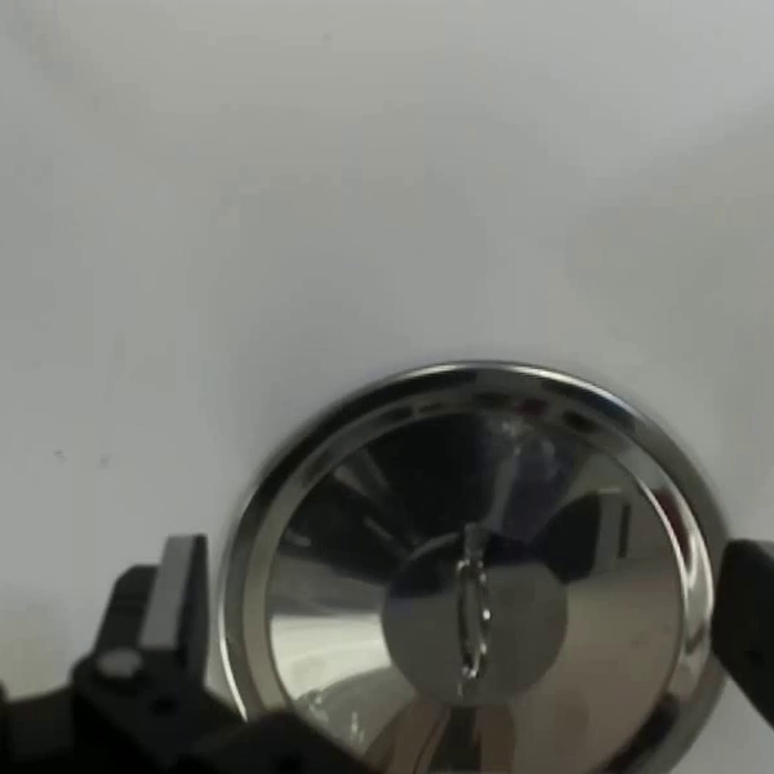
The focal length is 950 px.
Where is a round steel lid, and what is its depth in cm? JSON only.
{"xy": [477, 543], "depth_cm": 18.7}
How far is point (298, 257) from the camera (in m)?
0.180
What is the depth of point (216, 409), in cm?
18.6
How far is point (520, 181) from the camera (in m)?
0.175
